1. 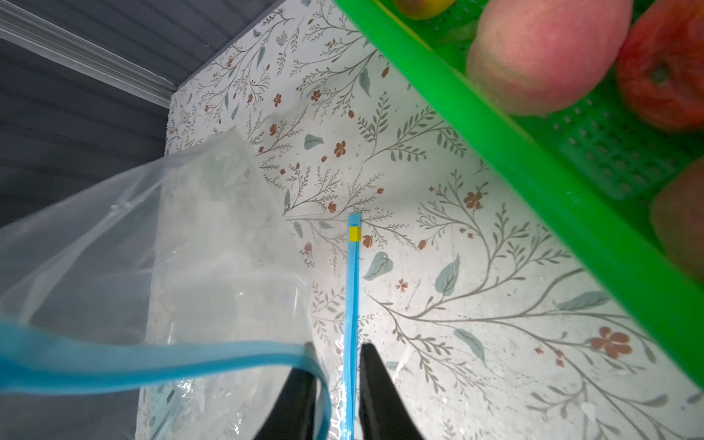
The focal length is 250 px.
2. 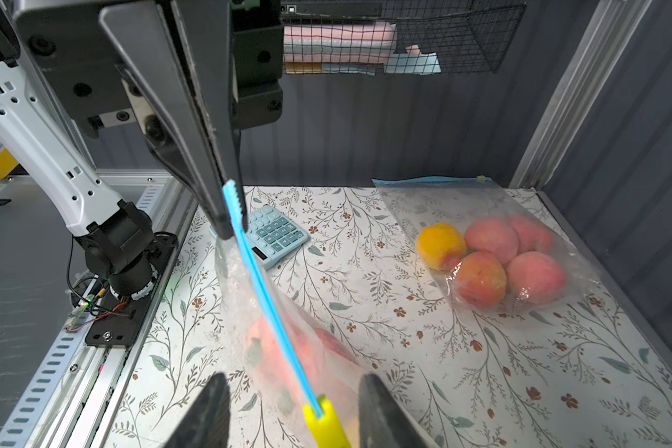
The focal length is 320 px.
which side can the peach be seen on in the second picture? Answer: right
